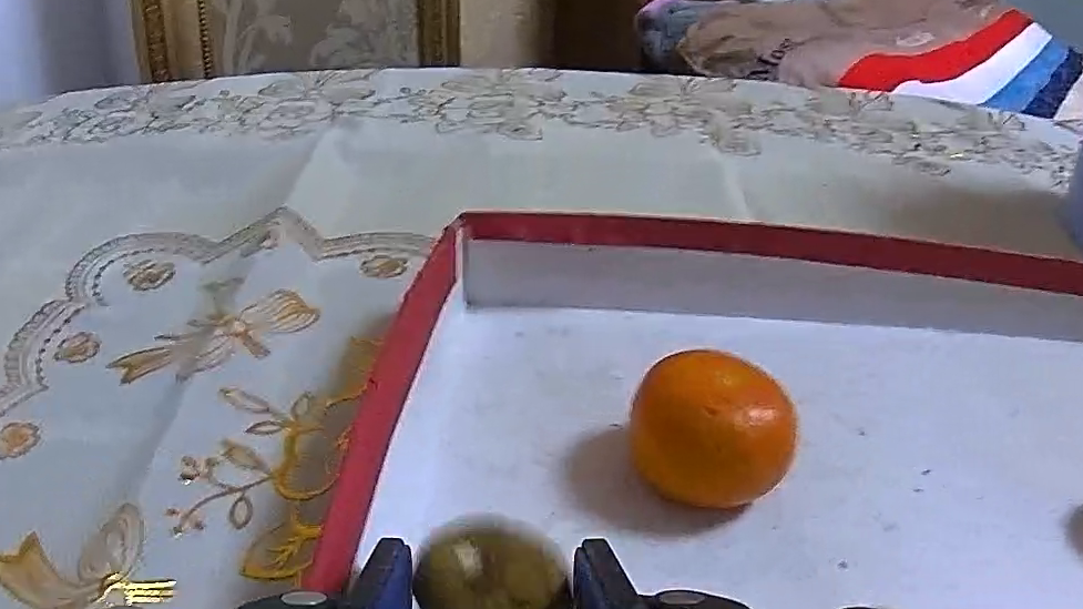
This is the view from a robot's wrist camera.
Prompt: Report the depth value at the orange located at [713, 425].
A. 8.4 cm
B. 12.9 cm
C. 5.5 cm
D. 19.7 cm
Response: D

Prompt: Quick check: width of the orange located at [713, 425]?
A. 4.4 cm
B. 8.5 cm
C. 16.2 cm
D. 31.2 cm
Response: A

